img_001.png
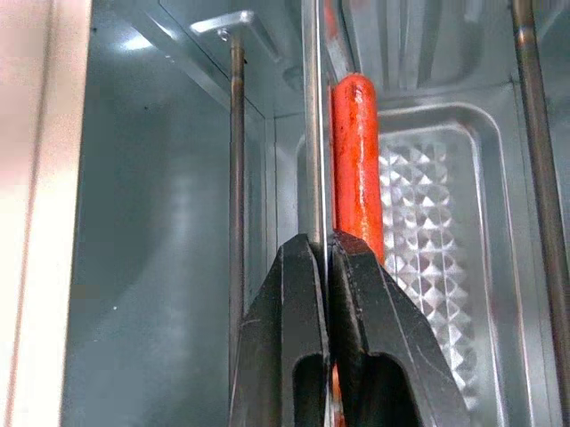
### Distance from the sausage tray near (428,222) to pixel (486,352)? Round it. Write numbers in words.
Four inches.

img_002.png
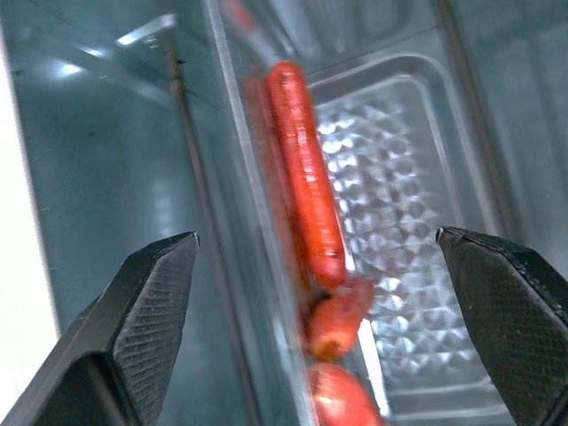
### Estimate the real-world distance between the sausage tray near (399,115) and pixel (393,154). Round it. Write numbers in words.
One inch.

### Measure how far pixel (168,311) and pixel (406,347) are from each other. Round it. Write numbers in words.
Eight inches.

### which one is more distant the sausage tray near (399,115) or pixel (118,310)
The sausage tray near (399,115).

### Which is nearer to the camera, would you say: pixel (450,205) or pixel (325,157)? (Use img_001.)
Pixel (325,157).

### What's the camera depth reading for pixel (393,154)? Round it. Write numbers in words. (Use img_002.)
Nine inches.

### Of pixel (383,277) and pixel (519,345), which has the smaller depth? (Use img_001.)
Pixel (383,277).

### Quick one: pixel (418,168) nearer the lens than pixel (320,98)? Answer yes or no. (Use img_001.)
No.

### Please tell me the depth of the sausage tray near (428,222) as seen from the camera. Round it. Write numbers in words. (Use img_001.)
Nine inches.

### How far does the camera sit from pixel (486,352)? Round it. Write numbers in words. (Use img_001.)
Nine inches.

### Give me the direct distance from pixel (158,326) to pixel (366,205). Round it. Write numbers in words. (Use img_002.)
Eight inches.

